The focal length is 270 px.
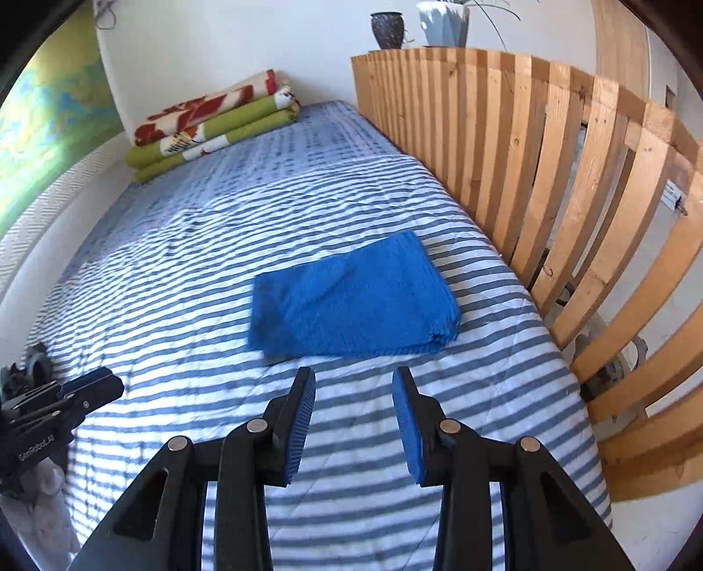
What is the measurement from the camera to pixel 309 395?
0.344 feet

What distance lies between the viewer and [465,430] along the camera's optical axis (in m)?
0.072

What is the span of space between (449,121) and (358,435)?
0.457 m

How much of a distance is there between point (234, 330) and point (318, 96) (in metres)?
1.462

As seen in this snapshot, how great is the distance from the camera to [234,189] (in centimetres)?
57.6

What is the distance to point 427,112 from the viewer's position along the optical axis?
40.1 centimetres

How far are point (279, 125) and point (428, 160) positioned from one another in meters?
0.771

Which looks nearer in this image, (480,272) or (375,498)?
(375,498)

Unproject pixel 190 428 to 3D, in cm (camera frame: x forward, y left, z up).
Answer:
(22.5, 16.9, -12.9)

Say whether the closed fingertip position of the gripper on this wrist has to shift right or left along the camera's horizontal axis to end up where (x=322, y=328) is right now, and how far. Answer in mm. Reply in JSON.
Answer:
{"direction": "left", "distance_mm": 31}

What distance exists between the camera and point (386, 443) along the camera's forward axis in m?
0.200

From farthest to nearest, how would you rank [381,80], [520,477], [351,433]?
[381,80]
[351,433]
[520,477]

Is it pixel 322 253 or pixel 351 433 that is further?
pixel 322 253

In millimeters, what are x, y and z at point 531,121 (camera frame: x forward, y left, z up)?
(184, -184, 190)

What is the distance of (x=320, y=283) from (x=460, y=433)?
0.241m

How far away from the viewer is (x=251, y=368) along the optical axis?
0.262 metres

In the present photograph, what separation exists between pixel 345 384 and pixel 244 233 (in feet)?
1.043

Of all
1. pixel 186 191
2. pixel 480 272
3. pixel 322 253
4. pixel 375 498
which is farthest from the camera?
pixel 186 191

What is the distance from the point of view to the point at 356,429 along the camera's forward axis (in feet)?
0.694

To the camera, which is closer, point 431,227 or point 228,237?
point 431,227

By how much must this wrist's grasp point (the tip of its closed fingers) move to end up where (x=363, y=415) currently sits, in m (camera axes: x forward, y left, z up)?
(0.089, -0.008, -0.058)

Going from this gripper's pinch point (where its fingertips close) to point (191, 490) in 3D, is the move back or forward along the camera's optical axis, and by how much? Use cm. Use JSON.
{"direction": "back", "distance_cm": 7.7}

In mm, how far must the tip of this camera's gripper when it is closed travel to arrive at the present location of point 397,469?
114

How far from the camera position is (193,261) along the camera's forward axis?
399 millimetres

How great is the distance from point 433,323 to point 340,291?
0.331 ft

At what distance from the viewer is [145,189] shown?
87.2 centimetres

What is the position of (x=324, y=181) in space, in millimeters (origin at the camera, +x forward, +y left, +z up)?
(489, 54, 241)
